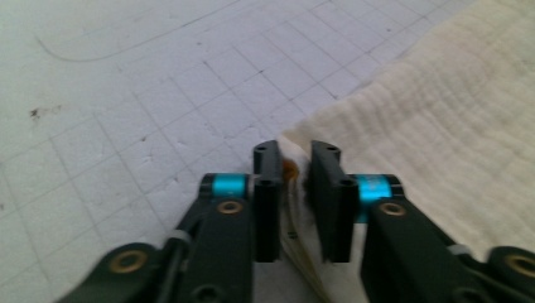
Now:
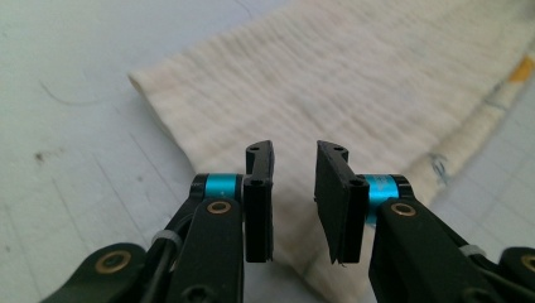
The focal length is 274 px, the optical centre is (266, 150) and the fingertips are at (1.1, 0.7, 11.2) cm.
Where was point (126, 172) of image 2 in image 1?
[129, 132]
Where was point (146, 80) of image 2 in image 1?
[151, 38]
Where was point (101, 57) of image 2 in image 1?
[102, 13]
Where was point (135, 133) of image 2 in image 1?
[139, 92]
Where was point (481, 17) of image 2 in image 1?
out of view
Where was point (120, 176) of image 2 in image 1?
[122, 135]
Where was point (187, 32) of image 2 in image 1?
out of view
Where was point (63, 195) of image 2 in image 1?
[61, 153]
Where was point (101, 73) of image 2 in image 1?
[102, 30]
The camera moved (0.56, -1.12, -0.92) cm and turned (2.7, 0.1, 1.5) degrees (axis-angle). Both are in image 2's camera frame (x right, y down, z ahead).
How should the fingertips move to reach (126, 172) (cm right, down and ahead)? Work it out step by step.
Same point in image 1: (129, 132)
Lens distortion: small
Corrected for the turn = (129, 132) rotated by (-2.7, -0.1, -1.5) degrees = (128, 149)
Parallax in y = 149 - 172 = -23 px
Pixels from centre = 149 - 150 = -1 px
Depth = (focal length * move down - pixels from centre * move ahead) / parallax = (274 * (-1.12) - (-1) * (-0.92)) / (-23) = (-306.88 - 0.92) / (-23) = -307.8 / (-23) = 13.4 cm
Right of the camera = (x - centre x) * depth / focal length = (126 - 266) * 13.4 / 274 = -6.8 cm
Down from the camera = (y - centre y) * depth / focal length = (172 - 150) * 13.4 / 274 = 1.1 cm
Offset = (right, down, depth) - fingertips = (-6.8, 1.1, 13.4) - (1.1, 0.7, 11.2) = (-7.9, 0.4, 2.2) cm
Is that point where the fingertips would close? no
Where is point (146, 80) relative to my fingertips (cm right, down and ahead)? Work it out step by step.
Same point in image 1: (151, 38)
Lens distortion: small
Corrected for the turn = (151, 38) rotated by (-2.7, -0.1, -1.5) degrees = (150, 56)
Parallax in y = 56 - 80 = -24 px
Pixels from centre = 56 - 150 = -94 px
Depth = (focal length * move down - pixels from centre * move ahead) / parallax = (274 * (-1.12) - (-94) * (-0.92)) / (-24) = (-306.88 - 86.48) / (-24) = -393.36 / (-24) = 16.4 cm
Right of the camera = (x - centre x) * depth / focal length = (146 - 266) * 16.4 / 274 = -7.2 cm
Down from the camera = (y - centre y) * depth / focal length = (80 - 150) * 16.4 / 274 = -4.2 cm
Offset = (right, down, depth) - fingertips = (-7.2, -4.2, 16.4) - (1.1, 0.7, 11.2) = (-8.3, -4.9, 5.2) cm
Is that point where the fingertips would close? no
